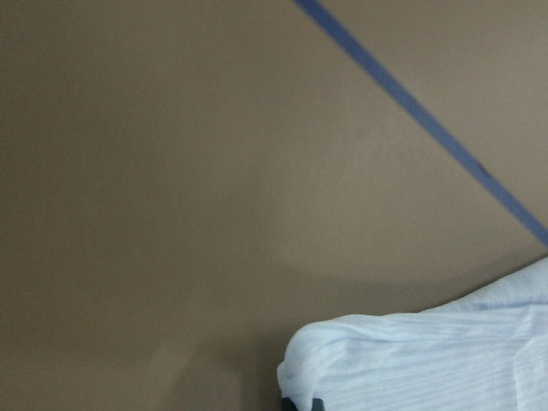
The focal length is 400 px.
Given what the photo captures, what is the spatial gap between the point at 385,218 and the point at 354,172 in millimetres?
30

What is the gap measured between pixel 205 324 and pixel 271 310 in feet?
0.100

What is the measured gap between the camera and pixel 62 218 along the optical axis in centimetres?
15.1

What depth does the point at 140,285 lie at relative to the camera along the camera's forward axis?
0.528ft

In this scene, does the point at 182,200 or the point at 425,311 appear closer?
the point at 182,200

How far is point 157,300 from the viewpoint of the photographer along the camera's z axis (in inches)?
6.43

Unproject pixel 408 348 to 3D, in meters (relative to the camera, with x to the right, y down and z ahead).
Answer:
(0.068, 0.072, 0.203)

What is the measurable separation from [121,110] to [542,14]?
0.258m

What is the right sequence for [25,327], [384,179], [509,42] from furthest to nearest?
[509,42] > [384,179] > [25,327]

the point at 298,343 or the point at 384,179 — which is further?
the point at 384,179

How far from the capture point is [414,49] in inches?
8.33

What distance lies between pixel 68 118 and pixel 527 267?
0.258 metres

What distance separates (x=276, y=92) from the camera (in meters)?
0.183

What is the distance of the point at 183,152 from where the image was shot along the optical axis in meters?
0.168

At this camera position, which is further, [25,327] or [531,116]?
[531,116]

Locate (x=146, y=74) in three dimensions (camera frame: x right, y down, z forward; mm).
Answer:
(-52, -55, 163)

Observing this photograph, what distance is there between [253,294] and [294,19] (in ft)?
0.424

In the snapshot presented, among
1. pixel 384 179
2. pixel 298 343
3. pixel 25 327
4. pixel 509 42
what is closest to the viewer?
pixel 25 327

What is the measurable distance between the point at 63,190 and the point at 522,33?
267mm

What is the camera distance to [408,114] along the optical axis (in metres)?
0.210

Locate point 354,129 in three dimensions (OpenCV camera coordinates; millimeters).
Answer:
(40, -39, 198)

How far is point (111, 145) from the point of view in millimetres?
158

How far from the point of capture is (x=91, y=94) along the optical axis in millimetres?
156
